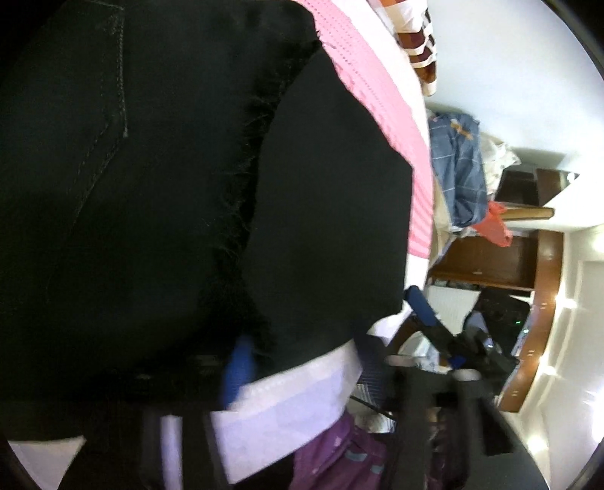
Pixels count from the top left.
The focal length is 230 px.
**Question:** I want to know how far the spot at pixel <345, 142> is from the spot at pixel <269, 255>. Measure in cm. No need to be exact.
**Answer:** 10

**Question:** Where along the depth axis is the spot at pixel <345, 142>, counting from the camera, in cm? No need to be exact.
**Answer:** 16

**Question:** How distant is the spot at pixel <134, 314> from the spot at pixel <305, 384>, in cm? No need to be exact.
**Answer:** 13

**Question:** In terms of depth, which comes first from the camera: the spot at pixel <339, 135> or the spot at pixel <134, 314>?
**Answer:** spot at pixel <134, 314>

